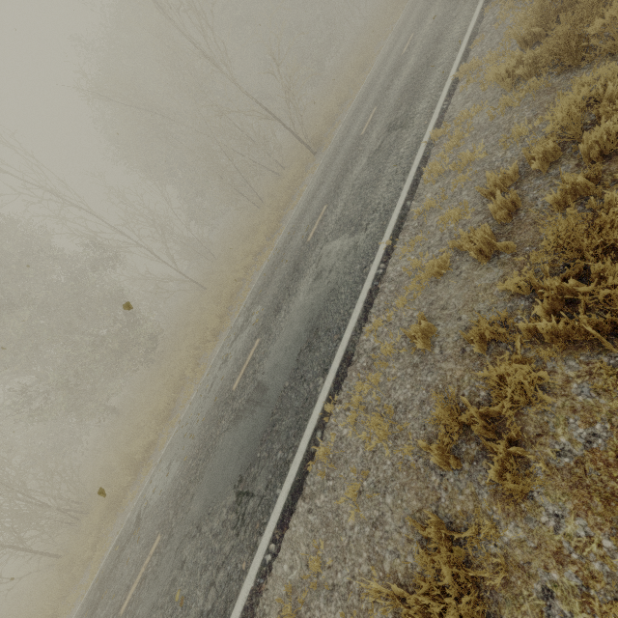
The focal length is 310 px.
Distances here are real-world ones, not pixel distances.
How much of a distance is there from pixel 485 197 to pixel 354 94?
1690 cm

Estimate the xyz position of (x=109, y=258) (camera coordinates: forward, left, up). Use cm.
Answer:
(2017, 1302, 331)

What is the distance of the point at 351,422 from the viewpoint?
4633 millimetres

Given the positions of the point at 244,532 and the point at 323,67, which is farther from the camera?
the point at 323,67

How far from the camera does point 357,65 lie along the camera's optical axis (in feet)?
65.1

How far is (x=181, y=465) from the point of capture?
8195 millimetres

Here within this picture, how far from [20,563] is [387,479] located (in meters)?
30.3

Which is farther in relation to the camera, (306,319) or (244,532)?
(306,319)

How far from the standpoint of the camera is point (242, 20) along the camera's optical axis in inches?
983

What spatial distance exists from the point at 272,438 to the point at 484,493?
3.66 metres

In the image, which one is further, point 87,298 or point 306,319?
point 87,298

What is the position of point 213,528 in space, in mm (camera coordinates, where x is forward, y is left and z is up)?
(5574, 1716, -3963)

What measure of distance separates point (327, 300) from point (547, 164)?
4244mm

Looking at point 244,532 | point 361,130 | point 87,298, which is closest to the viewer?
point 244,532

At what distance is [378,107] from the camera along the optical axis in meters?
11.6

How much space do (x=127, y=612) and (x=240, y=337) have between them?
660cm

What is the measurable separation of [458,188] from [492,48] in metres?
4.84

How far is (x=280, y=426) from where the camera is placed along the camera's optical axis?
570 cm

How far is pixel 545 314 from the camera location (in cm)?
311

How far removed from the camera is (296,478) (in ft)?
15.6

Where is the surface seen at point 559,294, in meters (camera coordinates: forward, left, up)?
(3.15, -2.56, 0.15)

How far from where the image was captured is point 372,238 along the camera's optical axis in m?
6.79

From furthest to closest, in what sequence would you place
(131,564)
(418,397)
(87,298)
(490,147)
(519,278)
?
(87,298), (131,564), (490,147), (418,397), (519,278)
